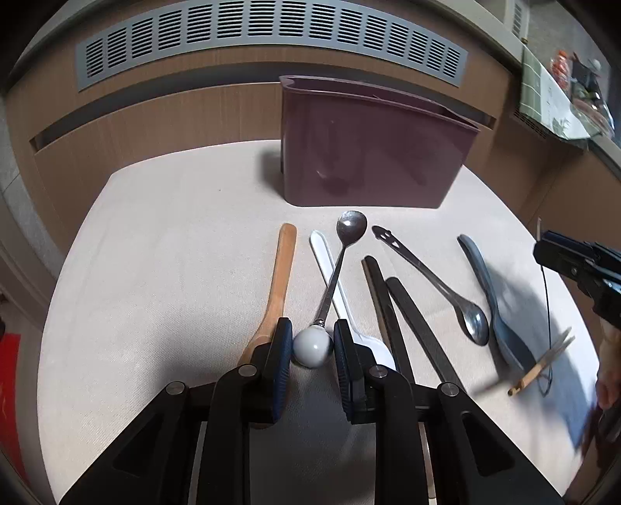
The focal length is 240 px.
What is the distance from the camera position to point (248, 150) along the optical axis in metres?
0.280

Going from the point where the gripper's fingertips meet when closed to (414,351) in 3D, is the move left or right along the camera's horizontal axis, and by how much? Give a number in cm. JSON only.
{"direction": "right", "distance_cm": 6.6}

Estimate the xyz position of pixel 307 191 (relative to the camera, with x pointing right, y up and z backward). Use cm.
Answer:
(-0.3, 6.1, -19.9)

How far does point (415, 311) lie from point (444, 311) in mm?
26

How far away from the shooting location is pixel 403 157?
18.2 centimetres

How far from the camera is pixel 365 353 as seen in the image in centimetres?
9.0

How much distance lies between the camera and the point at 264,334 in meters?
0.127

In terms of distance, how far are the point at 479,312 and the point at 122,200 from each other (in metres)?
0.365

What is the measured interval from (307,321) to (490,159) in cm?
58.1

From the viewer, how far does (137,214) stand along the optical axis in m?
0.187

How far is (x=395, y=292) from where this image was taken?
0.160 metres

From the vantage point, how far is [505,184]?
19.38 inches

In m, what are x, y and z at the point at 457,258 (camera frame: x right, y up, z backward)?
(0.136, 0.004, -0.192)

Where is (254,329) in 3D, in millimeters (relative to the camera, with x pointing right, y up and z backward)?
(-33, -39, -134)

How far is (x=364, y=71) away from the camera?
0.819 feet

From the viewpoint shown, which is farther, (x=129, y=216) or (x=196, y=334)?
(x=129, y=216)

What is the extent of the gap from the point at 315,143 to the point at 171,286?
5.76 inches

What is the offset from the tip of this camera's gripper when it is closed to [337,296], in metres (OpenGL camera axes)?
(0.017, 0.013, -0.024)

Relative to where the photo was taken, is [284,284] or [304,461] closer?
[304,461]

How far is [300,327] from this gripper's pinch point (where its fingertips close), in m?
0.010

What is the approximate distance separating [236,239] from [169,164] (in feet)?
0.590

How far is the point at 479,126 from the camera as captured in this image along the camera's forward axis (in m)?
0.341

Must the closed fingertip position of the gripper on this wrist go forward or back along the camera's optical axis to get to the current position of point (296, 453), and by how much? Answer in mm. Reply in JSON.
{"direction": "back", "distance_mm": 40}

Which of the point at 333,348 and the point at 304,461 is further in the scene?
the point at 333,348

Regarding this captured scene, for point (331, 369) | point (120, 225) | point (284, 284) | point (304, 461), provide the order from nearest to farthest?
point (304, 461)
point (331, 369)
point (284, 284)
point (120, 225)

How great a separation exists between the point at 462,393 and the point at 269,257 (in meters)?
0.145

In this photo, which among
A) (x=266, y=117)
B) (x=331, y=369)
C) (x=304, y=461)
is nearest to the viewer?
(x=304, y=461)
